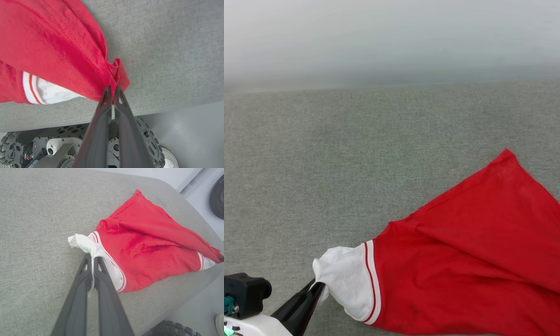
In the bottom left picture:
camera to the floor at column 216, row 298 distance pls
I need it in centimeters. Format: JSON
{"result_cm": 87.5}

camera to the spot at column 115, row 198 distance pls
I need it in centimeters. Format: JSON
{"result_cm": 33.6}

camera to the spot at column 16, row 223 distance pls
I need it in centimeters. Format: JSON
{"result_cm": 18.7}

